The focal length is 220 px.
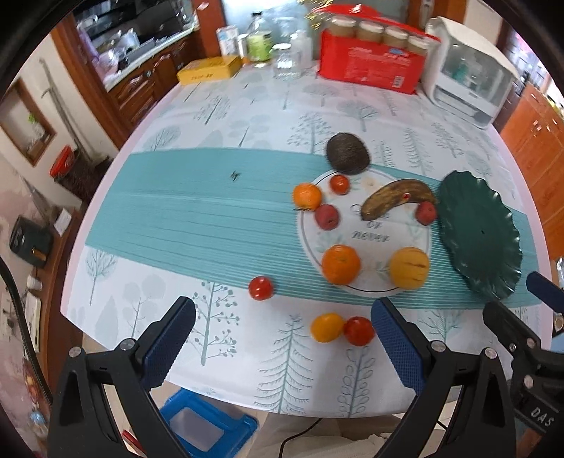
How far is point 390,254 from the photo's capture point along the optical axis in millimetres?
262

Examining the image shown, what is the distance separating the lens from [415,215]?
27.6cm

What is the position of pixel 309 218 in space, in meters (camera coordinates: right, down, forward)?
(0.038, -0.028, 0.289)

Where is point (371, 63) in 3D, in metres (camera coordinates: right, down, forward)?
(0.225, -0.439, 0.372)

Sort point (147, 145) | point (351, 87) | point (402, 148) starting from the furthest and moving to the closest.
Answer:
point (351, 87), point (147, 145), point (402, 148)

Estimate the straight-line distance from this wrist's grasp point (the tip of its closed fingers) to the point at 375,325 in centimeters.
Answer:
6.0

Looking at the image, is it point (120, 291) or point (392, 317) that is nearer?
point (392, 317)

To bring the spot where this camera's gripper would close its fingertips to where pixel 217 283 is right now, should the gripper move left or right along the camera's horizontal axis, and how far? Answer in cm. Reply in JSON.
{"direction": "left", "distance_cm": 7.9}

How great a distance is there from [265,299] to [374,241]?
160 millimetres

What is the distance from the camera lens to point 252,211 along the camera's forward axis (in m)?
0.297

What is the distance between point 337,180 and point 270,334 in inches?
8.55

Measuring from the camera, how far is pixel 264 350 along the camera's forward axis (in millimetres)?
224

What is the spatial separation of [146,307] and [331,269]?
248 mm

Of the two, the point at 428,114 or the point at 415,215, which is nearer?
the point at 415,215

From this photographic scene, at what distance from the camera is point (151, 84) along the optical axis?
3.483ft

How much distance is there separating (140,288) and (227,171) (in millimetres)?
225

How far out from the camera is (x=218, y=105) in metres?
0.422

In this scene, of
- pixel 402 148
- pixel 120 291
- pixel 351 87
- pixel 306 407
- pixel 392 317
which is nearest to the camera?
pixel 392 317

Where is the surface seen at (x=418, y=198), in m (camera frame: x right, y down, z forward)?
(0.206, -0.060, 0.273)

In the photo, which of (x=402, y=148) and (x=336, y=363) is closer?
(x=336, y=363)

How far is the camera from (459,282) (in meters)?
0.236

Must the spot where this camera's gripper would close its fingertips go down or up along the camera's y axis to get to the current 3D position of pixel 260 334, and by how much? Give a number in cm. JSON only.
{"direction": "down", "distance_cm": 7.5}

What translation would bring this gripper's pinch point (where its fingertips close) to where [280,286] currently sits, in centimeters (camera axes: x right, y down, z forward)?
(-0.1, 2.2, 12.4)

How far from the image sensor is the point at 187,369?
0.703 feet

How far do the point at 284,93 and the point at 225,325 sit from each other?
19.31 inches

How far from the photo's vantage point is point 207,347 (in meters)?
0.226

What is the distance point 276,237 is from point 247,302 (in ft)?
0.296
